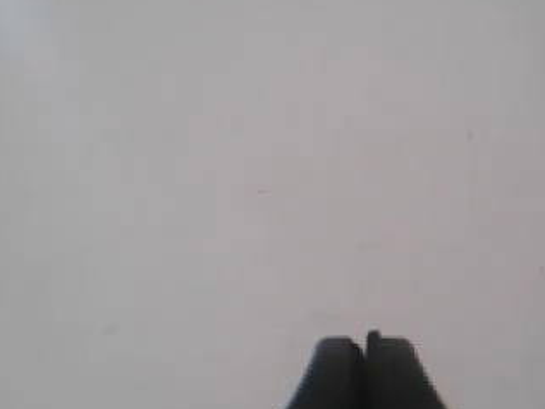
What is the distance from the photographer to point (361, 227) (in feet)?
1.037

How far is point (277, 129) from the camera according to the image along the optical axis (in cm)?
36.4

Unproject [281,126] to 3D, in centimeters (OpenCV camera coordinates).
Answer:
(0.4, -3.4, 36.6)

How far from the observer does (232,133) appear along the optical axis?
36.6 cm

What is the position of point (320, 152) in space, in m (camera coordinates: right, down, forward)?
(0.020, -0.022, 0.349)

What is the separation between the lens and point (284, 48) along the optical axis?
0.407 metres

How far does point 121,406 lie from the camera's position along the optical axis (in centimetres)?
27.8

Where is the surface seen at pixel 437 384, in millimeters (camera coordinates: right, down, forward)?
(52, 56, 264)

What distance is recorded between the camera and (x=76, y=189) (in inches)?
13.94

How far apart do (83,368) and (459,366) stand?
0.124m

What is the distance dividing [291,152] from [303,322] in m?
0.088

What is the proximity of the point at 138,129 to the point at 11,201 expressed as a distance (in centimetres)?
6.0

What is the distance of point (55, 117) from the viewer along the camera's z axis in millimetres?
391

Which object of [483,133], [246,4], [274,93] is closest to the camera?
[483,133]

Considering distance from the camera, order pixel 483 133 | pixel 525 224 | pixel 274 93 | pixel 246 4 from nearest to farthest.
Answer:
pixel 525 224
pixel 483 133
pixel 274 93
pixel 246 4

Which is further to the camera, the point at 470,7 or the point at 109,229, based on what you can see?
the point at 470,7

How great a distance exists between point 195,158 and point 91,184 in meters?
0.043

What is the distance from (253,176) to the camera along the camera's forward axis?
34.5 centimetres

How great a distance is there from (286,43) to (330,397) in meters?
0.328

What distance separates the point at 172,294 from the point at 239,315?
27mm

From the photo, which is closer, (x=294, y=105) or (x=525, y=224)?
(x=525, y=224)

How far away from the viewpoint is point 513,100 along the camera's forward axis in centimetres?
35.6

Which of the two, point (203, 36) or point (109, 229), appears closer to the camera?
point (109, 229)
